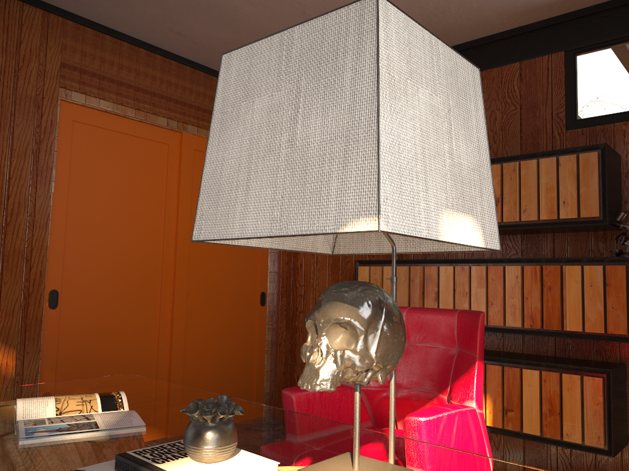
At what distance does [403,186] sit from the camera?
1.99ft

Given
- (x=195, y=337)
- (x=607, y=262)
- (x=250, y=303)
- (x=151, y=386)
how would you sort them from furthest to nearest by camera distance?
(x=250, y=303), (x=195, y=337), (x=607, y=262), (x=151, y=386)

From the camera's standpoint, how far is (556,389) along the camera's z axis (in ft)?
8.55

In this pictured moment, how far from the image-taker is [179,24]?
3274 millimetres

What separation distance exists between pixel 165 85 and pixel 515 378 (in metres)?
2.80

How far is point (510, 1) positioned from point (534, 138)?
0.75 metres

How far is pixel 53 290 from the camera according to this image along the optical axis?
121 inches

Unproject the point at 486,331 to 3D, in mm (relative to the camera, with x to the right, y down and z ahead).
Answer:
(909, 507, 2874)

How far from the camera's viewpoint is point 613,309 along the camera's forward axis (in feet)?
8.13

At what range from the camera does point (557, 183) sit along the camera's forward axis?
2.71 m

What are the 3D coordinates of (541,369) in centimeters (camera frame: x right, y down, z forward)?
(112, 66, 269)

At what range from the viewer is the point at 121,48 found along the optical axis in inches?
134

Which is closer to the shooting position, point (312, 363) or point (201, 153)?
point (312, 363)

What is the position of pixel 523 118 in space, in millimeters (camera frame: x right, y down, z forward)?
(1206, -676, 3149)

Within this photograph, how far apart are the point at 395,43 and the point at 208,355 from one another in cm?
351

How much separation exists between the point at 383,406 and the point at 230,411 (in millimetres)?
1320

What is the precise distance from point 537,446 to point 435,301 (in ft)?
3.08

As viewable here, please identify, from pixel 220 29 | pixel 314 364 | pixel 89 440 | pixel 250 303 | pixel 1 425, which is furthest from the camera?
pixel 250 303

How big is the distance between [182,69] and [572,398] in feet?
10.2

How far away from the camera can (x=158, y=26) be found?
3.30 metres

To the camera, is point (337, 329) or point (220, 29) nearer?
point (337, 329)

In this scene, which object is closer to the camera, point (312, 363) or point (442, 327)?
point (312, 363)

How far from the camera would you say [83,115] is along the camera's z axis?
3.25 metres
